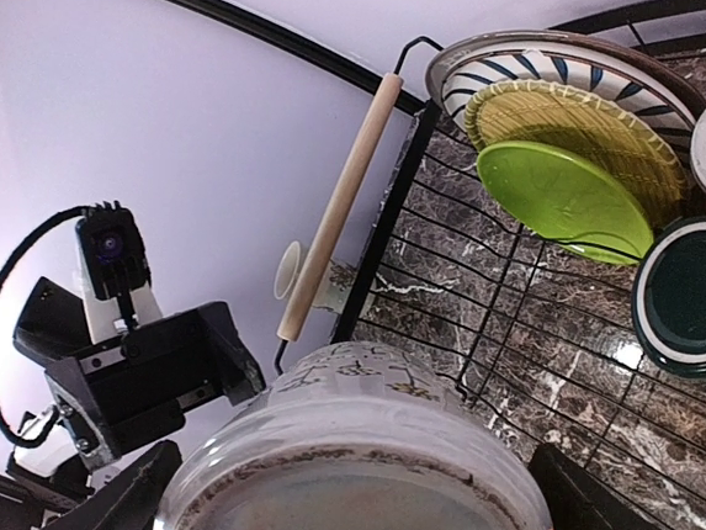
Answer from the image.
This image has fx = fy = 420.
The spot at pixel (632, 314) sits 18.5 cm from the camera.
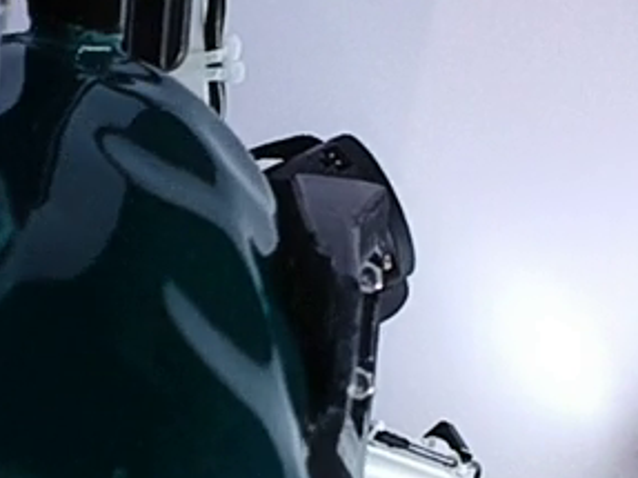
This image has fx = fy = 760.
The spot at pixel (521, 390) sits 81.3 cm from the camera.
